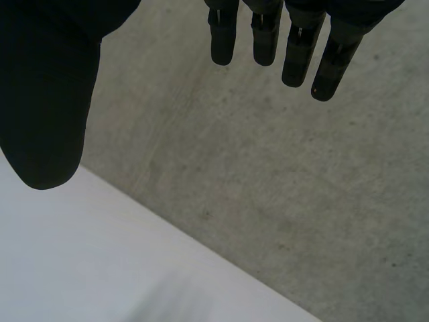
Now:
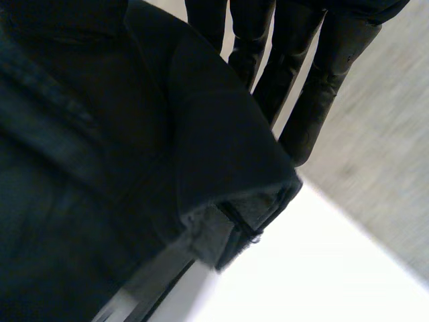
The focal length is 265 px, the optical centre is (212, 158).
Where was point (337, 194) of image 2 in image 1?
[202, 234]
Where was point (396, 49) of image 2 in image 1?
[217, 126]
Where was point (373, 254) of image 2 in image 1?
[230, 275]
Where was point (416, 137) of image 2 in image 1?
[241, 184]
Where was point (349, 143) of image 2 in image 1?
[202, 194]
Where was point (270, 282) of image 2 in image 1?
out of view
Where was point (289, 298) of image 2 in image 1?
out of view
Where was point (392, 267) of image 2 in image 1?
[244, 282]
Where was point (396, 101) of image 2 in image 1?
[225, 161]
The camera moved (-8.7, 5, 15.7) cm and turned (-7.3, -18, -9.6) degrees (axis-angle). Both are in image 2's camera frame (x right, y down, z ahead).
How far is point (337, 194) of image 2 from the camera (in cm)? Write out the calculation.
In image 1: (202, 234)
Lens distortion: small
Corrected for the turn = (202, 234) rotated by (7.3, 18, 9.6) degrees = (276, 205)
Shift in x = 276 - 337 = -61 px
Pixels from centre = 276 - 212 = 64 px
Depth = (focal length * move right - pixels from centre * move ahead) / shift = (265 * (-8.7) - 64 * 15.7) / (-61) = (-2305.5 - 1004.8) / (-61) = -3310.3 / (-61) = 54.3 cm
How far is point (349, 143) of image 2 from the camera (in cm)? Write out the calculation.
In image 1: (202, 194)
Lens distortion: small
Corrected for the turn = (202, 194) rotated by (7.3, 18, 9.6) degrees = (283, 165)
Shift in x = 283 - 349 = -66 px
Pixels from centre = 283 - 212 = 71 px
Depth = (focal length * move right - pixels from centre * move ahead) / shift = (265 * (-8.7) - 71 * 15.7) / (-66) = (-2305.5 - 1114.7) / (-66) = -3420.2 / (-66) = 51.8 cm
